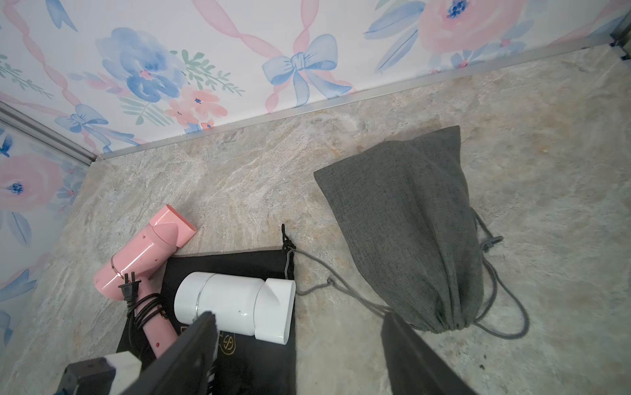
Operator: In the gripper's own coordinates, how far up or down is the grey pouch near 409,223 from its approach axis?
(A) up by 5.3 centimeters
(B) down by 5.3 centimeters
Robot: B
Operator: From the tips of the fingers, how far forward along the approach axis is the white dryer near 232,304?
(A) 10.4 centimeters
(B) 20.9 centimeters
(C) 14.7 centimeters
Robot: C
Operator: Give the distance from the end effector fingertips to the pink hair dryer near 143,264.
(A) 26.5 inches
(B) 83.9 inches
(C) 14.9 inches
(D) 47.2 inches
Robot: C
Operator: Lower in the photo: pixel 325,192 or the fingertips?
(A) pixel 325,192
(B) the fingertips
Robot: B
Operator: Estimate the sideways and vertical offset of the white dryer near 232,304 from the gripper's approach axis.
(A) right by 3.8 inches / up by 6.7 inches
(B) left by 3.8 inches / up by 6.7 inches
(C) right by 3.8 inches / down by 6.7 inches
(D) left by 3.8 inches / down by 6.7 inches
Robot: D
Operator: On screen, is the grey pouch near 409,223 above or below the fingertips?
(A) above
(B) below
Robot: A
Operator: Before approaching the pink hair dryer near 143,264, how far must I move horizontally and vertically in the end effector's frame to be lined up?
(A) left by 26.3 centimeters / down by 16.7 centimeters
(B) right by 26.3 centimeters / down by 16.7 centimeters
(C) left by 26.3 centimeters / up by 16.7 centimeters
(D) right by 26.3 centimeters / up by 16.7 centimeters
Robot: A
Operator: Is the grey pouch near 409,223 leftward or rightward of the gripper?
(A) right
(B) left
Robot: A
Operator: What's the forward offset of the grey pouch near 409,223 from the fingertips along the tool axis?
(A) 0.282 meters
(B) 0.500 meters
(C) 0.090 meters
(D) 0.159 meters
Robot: D
